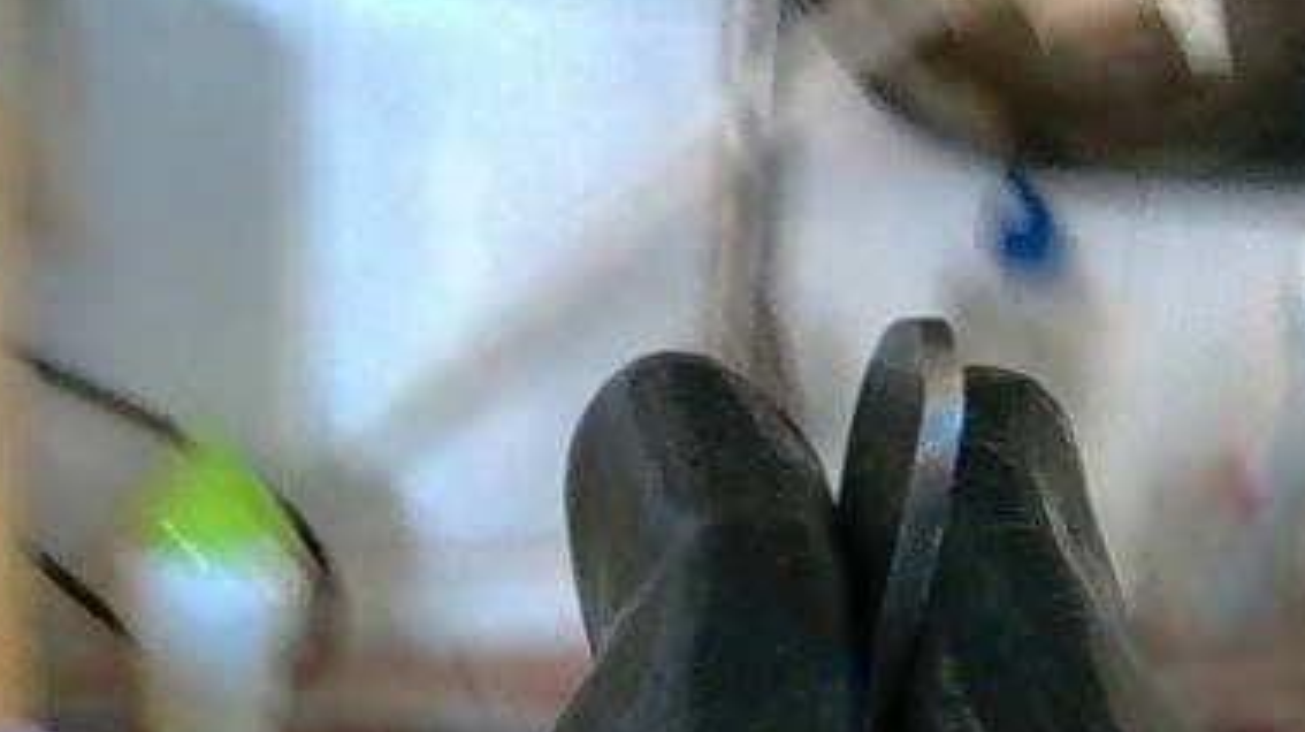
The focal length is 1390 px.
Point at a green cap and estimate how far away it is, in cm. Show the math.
Position in the image: (212, 516)
Edges: (143, 502), (277, 502)
Apparent size = 277 − 143 = 134 px
True size ≈ 4.1 cm
Distance from the camera = focal length × true size ÷ apparent size = 1390 × 4.1 ÷ 134 = 42.5 cm
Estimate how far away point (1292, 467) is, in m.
0.621
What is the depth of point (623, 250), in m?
0.574
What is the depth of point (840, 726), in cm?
6.3
